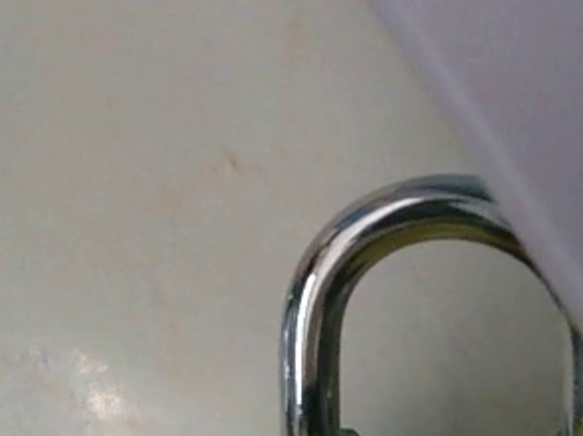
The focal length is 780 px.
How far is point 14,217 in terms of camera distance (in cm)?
13.3

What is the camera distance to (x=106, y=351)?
124 mm

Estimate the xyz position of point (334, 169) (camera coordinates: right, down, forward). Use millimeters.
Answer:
(6, -7, 116)

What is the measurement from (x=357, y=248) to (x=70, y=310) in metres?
0.080

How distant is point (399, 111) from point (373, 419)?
4.4cm

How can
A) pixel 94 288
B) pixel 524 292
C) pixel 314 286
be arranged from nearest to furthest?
pixel 314 286 < pixel 524 292 < pixel 94 288

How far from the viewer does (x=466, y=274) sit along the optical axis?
4.23 inches

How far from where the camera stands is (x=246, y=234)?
0.119 meters

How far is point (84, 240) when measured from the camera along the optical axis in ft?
0.420

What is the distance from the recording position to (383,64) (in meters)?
0.115

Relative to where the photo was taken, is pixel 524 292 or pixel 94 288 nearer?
pixel 524 292

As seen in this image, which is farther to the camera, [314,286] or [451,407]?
[451,407]

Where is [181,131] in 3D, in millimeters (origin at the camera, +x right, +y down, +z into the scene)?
(-17, -13, 124)

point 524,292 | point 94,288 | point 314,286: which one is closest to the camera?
point 314,286

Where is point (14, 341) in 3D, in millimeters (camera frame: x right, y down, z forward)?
(-47, 21, 130)

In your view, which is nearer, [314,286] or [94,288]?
[314,286]

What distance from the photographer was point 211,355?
0.118 meters

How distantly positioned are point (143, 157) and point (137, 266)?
0.018m

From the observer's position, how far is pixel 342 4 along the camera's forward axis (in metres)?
0.118

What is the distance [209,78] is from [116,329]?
43mm

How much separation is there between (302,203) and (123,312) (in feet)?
0.112

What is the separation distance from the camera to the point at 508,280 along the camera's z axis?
10.6 cm

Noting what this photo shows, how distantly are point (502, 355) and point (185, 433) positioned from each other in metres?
0.049
